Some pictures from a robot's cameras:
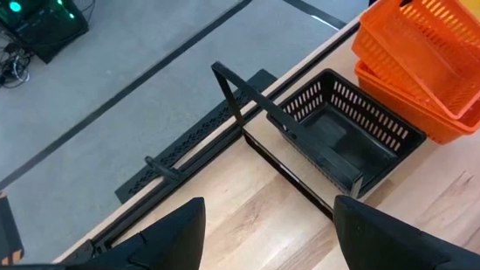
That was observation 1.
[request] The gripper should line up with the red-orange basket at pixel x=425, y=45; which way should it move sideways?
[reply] Right.
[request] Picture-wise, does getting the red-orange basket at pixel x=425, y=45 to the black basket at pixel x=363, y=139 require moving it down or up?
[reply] Down.
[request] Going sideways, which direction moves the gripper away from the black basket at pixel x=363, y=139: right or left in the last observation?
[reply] Left.
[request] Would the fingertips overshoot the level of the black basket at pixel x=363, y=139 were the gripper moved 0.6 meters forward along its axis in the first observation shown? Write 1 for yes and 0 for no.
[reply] 1
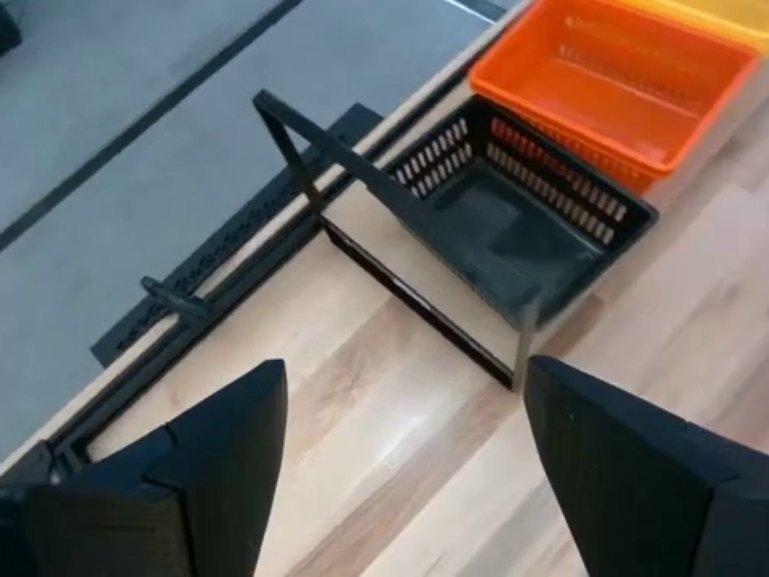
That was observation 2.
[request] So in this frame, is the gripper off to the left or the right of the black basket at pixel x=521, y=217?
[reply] Left.
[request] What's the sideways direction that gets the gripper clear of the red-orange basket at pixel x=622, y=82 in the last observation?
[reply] Left.
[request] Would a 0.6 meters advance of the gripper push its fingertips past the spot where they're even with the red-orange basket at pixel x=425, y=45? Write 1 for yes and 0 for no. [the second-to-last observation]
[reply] 1
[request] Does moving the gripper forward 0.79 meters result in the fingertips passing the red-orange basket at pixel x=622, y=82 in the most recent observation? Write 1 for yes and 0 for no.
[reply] 1
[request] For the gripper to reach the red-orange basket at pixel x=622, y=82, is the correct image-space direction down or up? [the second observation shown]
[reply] Up.
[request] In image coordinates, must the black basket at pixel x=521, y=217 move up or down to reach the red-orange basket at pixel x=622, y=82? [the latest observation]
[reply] Up.
